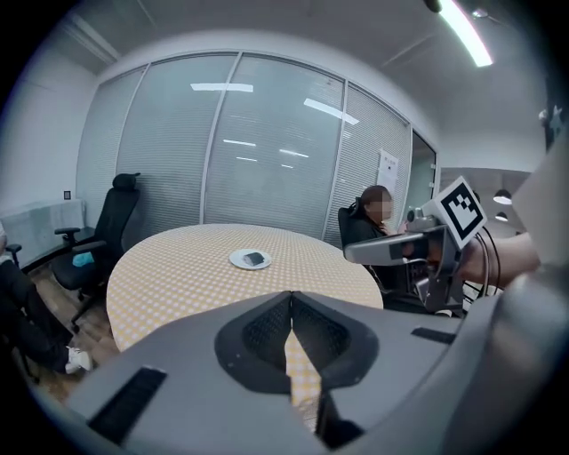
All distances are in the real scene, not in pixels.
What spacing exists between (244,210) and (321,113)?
1108 mm

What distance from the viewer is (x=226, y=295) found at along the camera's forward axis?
0.924 feet

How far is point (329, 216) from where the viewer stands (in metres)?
1.202

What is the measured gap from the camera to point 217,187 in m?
0.979

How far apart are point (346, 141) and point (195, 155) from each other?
1322 mm

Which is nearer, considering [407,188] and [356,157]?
[356,157]

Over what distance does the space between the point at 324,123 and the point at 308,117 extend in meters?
0.155

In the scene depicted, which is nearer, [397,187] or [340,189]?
[340,189]

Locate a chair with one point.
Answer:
(99, 240)

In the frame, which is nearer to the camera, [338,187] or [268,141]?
[268,141]

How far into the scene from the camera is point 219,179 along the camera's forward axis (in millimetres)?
968

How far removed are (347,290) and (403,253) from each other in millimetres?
308

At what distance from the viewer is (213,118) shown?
0.832 meters

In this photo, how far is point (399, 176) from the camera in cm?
126.7

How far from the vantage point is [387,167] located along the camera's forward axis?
3.948 feet

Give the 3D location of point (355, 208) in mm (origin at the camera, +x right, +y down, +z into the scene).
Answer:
(514, -134, 923)

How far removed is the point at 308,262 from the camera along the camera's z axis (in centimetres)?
52.5

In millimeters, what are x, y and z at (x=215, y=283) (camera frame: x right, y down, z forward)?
(-182, 150, 311)
